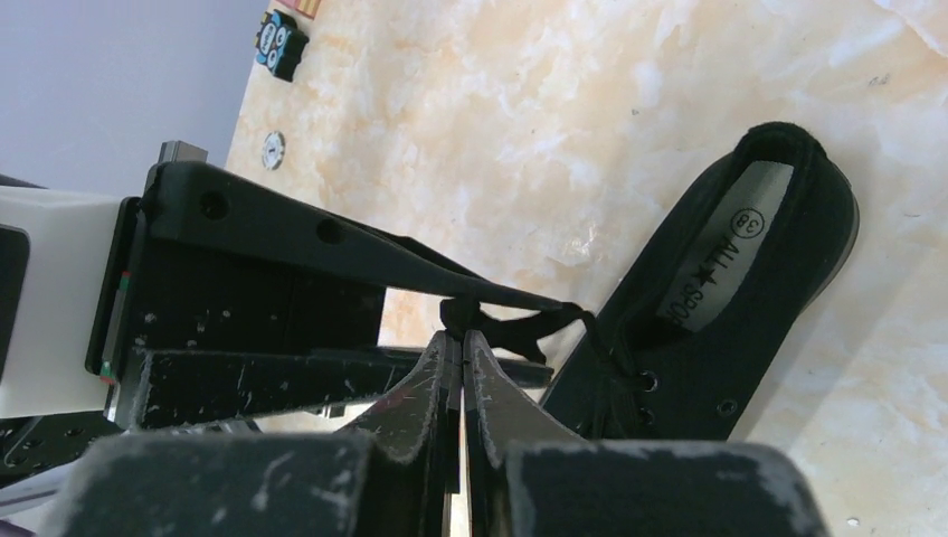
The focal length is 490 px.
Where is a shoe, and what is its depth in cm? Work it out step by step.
Position in the image: (748, 248)
Endpoints: (644, 249), (780, 343)
Size in the image = √((780 - 644)² + (343 - 249)²) = 165 px
Physical size ≈ 6.3 cm
Depth = focal length × physical size / size in the image = 490 × 6.3 / 165 = 18.7 cm
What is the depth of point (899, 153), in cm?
18.9
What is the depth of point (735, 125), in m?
0.23
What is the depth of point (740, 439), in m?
0.22
